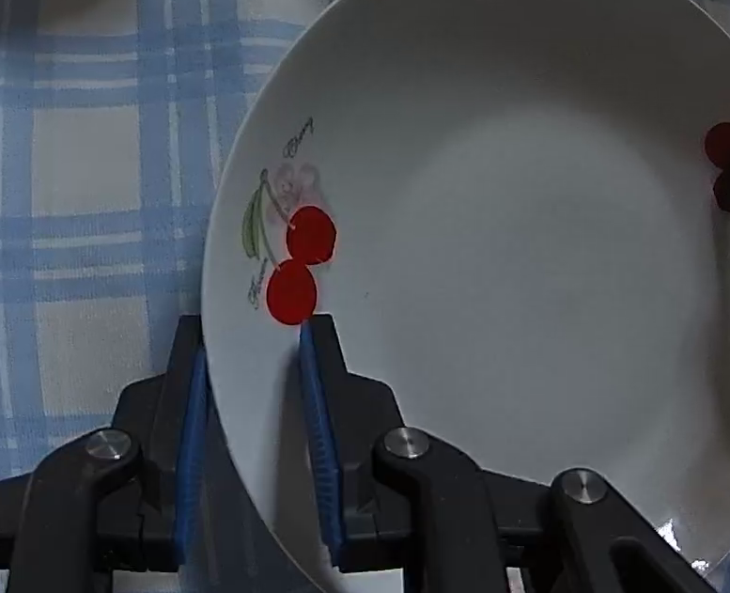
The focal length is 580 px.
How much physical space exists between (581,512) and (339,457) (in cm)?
3.6

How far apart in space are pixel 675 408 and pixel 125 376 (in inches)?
6.53

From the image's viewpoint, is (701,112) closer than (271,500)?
No

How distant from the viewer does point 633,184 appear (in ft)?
0.550

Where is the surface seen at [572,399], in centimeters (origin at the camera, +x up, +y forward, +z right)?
(-3.2, 16.3, 6.2)

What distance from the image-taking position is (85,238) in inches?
5.11

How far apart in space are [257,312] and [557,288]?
8.8 centimetres

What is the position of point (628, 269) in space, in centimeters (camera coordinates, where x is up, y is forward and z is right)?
(0.5, 16.9, 8.3)

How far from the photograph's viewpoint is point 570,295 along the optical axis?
0.536 ft

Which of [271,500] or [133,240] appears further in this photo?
[133,240]

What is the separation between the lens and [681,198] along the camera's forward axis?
171 mm

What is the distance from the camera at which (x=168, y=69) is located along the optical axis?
0.139 metres

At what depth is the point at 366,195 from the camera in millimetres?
142

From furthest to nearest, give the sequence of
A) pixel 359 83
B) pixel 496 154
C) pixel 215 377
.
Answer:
pixel 496 154 > pixel 359 83 > pixel 215 377

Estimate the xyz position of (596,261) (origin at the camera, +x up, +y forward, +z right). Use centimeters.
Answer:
(0.8, 16.6, 7.0)

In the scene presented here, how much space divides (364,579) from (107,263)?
0.095 metres

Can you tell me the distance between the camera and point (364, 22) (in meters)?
0.124

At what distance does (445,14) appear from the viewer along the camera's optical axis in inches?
5.32

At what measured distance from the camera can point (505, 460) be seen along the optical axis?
6.15 inches

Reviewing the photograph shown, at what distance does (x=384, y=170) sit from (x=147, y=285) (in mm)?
66

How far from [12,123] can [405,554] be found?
132mm

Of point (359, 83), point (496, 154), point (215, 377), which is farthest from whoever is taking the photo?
point (496, 154)

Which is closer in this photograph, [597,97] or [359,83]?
[359,83]
